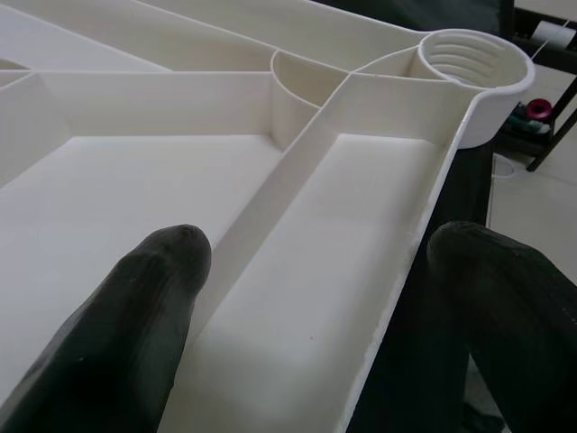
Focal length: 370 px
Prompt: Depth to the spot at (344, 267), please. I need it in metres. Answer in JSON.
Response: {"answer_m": 0.149}

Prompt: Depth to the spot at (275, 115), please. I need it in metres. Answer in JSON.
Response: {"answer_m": 0.205}

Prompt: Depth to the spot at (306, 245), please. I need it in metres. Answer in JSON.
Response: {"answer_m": 0.157}

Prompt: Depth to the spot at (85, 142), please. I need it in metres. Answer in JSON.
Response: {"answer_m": 0.198}

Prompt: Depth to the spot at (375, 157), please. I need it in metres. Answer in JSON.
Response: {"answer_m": 0.193}

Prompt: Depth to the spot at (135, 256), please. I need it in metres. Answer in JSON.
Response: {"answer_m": 0.075}

